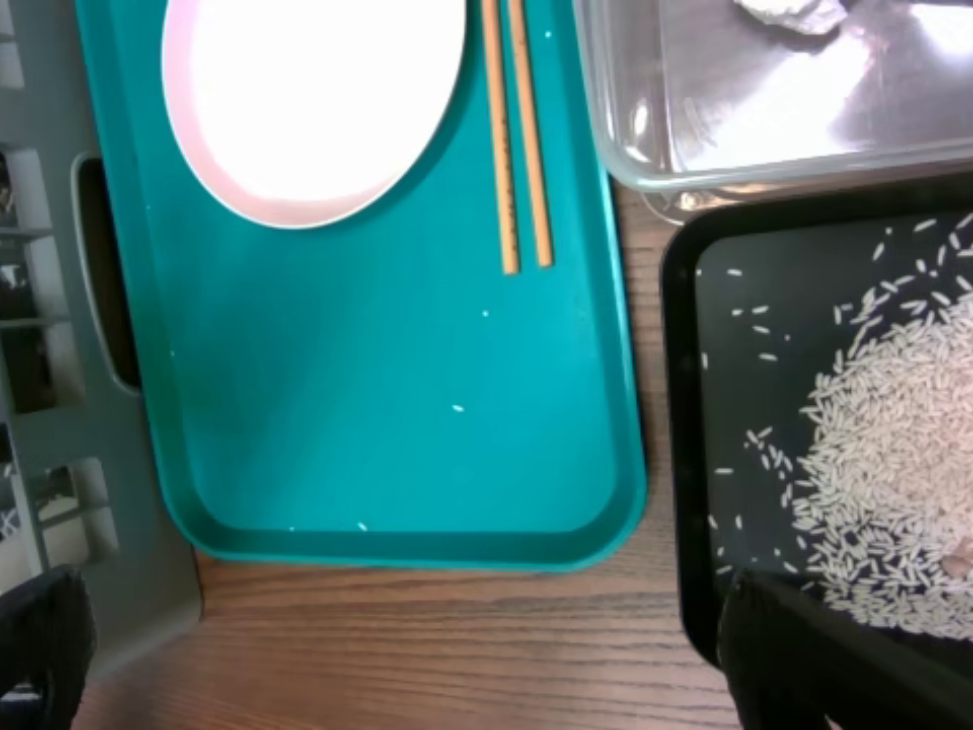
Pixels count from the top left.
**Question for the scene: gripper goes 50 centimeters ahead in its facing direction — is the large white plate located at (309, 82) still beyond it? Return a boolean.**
False

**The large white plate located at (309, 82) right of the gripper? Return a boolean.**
False

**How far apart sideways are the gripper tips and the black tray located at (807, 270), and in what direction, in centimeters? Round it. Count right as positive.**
+16

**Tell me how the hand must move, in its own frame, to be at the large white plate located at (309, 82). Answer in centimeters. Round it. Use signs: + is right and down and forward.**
(-5, -6, +31)

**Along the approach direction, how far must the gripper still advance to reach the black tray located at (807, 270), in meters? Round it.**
0.18

